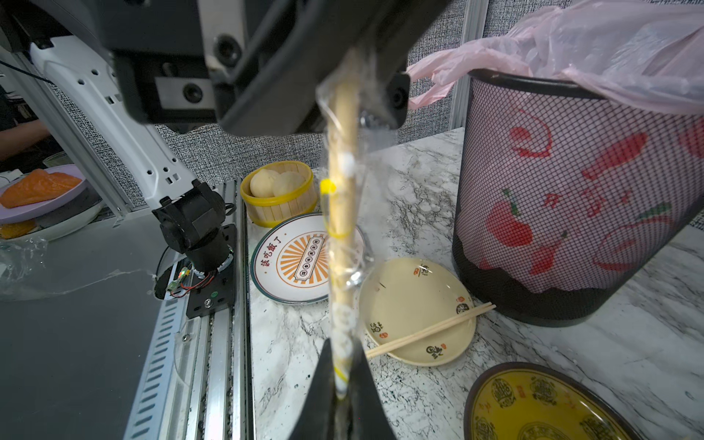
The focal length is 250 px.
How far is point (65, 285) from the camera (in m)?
0.470
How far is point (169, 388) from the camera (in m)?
0.309
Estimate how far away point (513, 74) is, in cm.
20.5
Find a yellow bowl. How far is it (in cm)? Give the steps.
Pixel: (267, 209)
Edges: (246, 205), (313, 178)
Apparent span = √((313 − 246)² + (205 − 178)²) = 72 px
True span ≈ 15.0 cm
Distance from the camera = focal length × true span ÷ apparent span = 250 × 15.0 ÷ 72 = 52.1 cm
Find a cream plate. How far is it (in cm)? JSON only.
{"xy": [289, 257], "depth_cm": 45.3}
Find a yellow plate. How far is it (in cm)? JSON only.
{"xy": [526, 402], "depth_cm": 25.3}
